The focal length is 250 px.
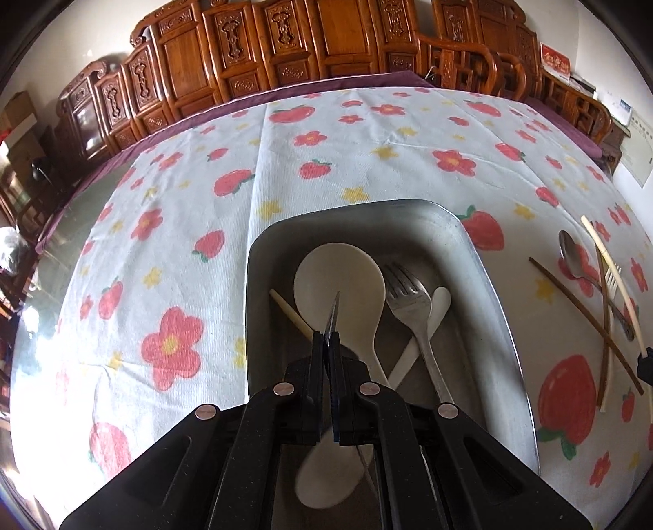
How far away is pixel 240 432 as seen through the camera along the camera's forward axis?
5.6 cm

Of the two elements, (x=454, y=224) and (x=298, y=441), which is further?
(x=454, y=224)

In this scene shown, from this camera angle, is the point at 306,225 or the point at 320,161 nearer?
the point at 306,225

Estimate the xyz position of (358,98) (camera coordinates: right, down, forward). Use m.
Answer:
(0.058, -0.327, 0.371)

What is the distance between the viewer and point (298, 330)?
159mm

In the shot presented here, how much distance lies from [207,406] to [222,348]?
0.335 feet

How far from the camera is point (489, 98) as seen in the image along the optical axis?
0.382m

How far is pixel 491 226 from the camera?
0.189m

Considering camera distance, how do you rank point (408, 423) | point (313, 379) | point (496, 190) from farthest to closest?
point (496, 190), point (313, 379), point (408, 423)

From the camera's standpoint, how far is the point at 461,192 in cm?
21.5

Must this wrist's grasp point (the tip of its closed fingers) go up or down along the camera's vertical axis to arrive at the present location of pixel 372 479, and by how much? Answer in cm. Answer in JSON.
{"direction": "down", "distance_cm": 7.6}

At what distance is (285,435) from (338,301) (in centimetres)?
9.0

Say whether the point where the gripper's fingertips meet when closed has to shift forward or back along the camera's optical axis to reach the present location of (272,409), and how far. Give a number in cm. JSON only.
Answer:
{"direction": "back", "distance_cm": 6.3}

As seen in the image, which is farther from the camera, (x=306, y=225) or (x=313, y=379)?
(x=306, y=225)

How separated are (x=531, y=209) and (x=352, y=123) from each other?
0.262m

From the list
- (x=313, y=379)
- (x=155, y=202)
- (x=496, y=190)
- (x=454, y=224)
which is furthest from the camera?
(x=155, y=202)

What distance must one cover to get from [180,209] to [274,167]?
123mm

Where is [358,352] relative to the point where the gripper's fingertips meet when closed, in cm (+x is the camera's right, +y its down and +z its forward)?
(1.9, 0.8, 0.6)

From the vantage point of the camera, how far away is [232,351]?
0.161 meters

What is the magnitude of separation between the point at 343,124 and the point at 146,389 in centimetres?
38.6

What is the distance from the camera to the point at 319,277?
0.496ft

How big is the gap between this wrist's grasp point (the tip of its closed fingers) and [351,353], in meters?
0.019

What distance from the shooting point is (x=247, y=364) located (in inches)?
3.89

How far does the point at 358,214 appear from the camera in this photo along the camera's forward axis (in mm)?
145

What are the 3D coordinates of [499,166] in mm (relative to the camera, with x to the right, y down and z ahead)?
(217, -139, 235)

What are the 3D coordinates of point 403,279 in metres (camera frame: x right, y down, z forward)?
(0.051, 0.001, 0.158)

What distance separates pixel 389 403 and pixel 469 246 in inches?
3.77
